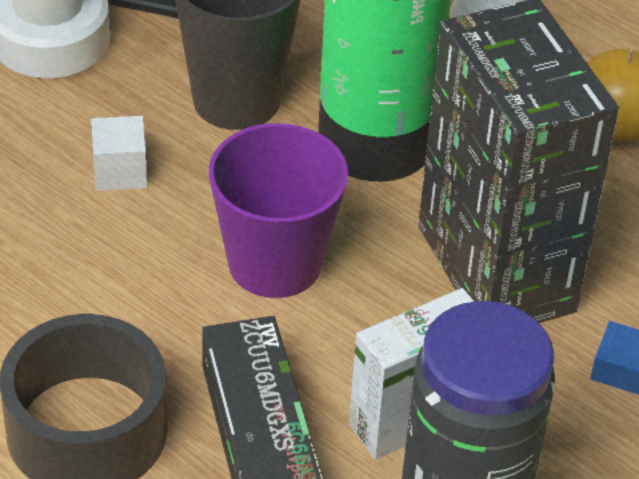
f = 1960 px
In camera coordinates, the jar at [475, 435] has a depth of 0.96 meters.
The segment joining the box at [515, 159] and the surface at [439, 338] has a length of 0.14 meters.
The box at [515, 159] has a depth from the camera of 1.06 meters.
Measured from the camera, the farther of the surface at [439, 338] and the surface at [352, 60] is the surface at [352, 60].
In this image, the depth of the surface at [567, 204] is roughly 1.11 meters.
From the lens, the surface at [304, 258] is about 1.16 meters away.
